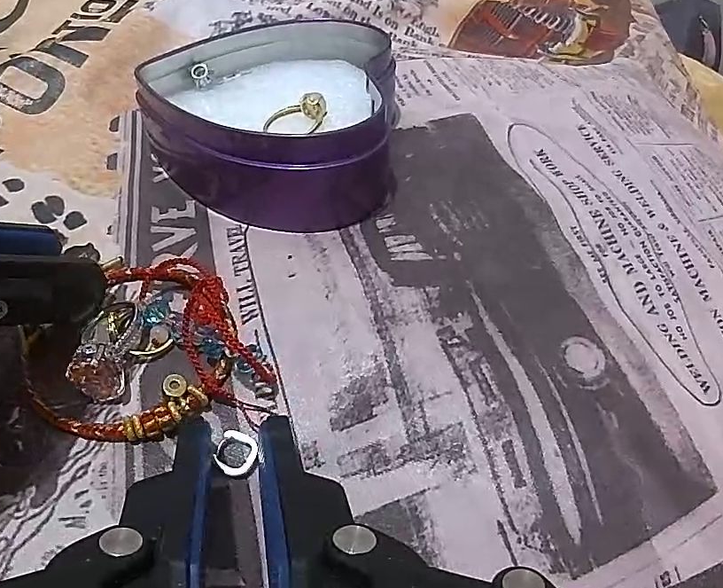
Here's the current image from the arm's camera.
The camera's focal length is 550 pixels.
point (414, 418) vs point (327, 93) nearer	point (414, 418)
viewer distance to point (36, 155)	187 millimeters
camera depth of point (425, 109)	223 millimeters
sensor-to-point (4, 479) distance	102 millimeters
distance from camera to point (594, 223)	178 millimeters
